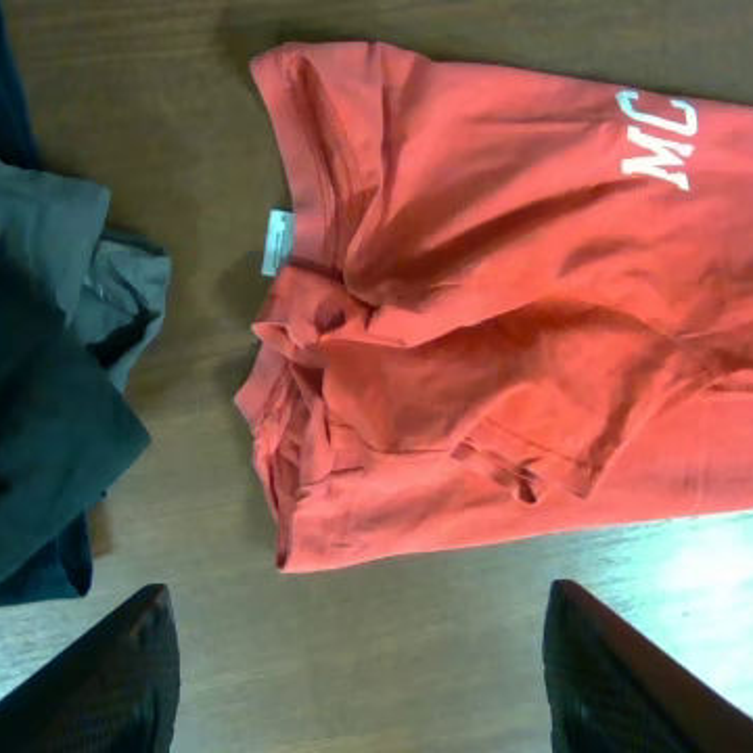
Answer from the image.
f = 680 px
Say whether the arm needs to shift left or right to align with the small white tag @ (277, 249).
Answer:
Left
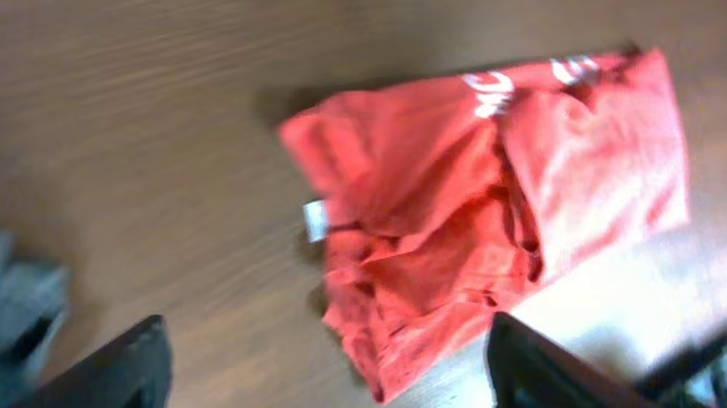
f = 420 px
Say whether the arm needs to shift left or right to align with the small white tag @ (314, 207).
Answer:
Left
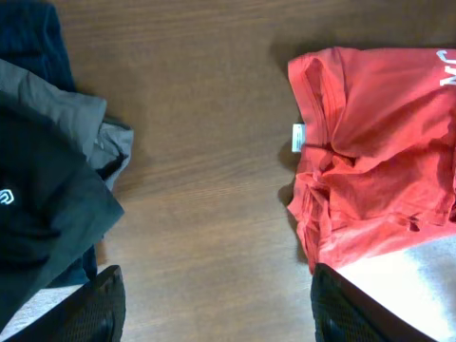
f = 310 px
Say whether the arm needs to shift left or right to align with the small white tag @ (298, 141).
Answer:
Right
